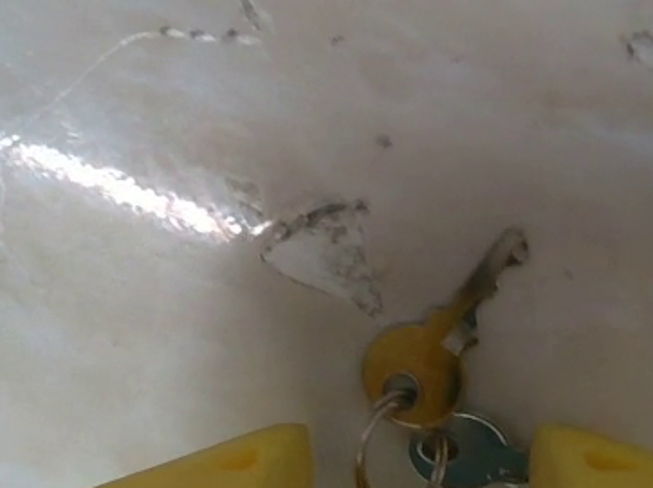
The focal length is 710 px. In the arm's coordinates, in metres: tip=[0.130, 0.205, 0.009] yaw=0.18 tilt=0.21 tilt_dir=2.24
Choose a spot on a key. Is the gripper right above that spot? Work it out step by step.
Key: at (482, 458)
Where the gripper would land: (423, 444)
Offset right in the picture ≈ 0.008 m
Offset up in the picture ≈ -0.001 m
Picture right, in the arm's axes = (cos(yaw), sin(yaw)) = (cos(0.18), sin(0.18)) = (0.984, 0.179)
Picture up, in the arm's axes = (-sin(yaw), cos(yaw)) = (-0.179, 0.984)
Move = offset right × picture right + offset up × picture up = 0.008 × (0.984, 0.179) + (-0.001) × (-0.179, 0.984) = (0.008, 0.000) m
Goal = tip + move = (0.130, 0.205) + (0.008, 0.000) = (0.138, 0.205) m
Distance to move = √(0.008² + 0.000²) = 0.008 m
Lined up (within 0.02 m)? 0.008 < 0.02, so yes
